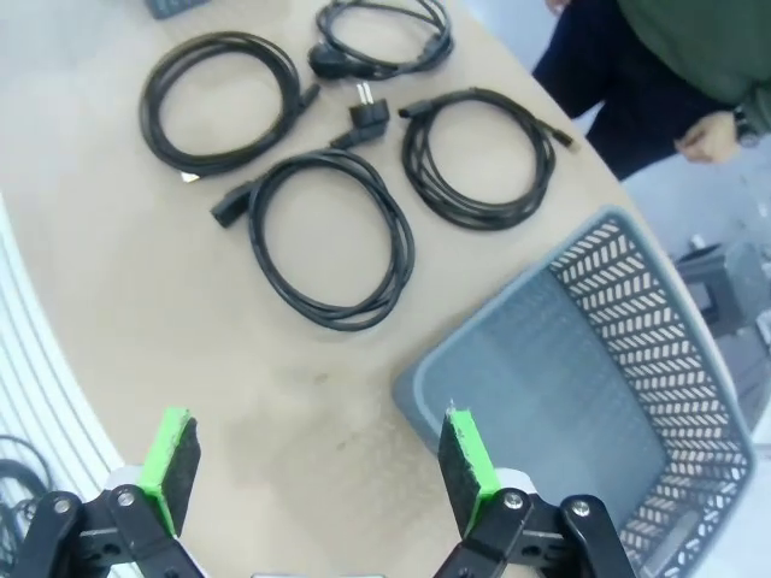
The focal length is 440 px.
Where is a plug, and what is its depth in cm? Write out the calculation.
Pixel: (370, 117)
Opposite edges: (350, 115), (384, 131)
Span in the image = √((384 - 350)² + (131 - 115)²) = 38 px
Actual span ≈ 3.6 cm
Depth = focal length × actual span / span in the image = 440 × 3.6 / 38 = 41.7 cm
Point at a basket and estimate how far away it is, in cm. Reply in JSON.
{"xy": [584, 372], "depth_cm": 40.3}
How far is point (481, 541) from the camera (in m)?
0.077
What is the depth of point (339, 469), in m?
0.348
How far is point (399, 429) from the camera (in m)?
0.364
